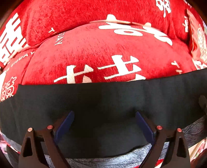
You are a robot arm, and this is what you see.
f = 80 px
what depth is the red sofa cushions at [90, 51] at
I need it in centimeters. Tell me briefly.
Around 18.5cm.

Which one is closer to the lens, the spot at pixel [158, 55] or the spot at pixel [52, 122], in this image? Tell me briefly.
It looks like the spot at pixel [52, 122] is nearer.

what depth is the wide black waistband at [103, 98] at
I need it in centimeters. Tell me briefly.
It's about 11.8cm away.

the depth at the spot at pixel [47, 66]? I need it in centimeters. Tell me briefly.
The spot at pixel [47, 66] sits about 17.1cm away.

Tell me which of the spot at pixel [114, 89] and the spot at pixel [139, 30] is more distant from the lens. Tell me briefly.
The spot at pixel [139, 30] is farther.

Figure out whether the spot at pixel [52, 120] or the spot at pixel [106, 39] is nearer the camera. Tell me briefly.
The nearer one is the spot at pixel [52, 120].

Any idea how far the wide black waistband at [103, 98] is from the spot at pixel [106, 39]? I need it in centimeters. Tell me briefly.
~18.8cm

I want to know how far the spot at pixel [158, 55] is from the red sofa cushions at [90, 51]. I need it in centimeters. Tell me briefly.
Roughly 20.1cm in a straight line.

